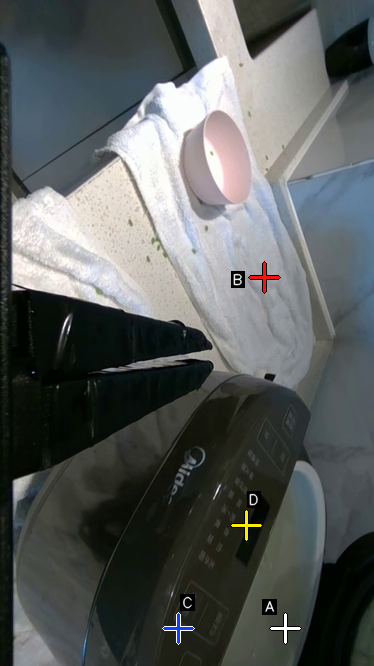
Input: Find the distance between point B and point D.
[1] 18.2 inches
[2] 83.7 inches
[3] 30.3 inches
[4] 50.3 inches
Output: 1
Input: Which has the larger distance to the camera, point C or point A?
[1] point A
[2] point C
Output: 1
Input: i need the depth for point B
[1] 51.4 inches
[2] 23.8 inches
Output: 2
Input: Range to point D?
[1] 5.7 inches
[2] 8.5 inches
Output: 2
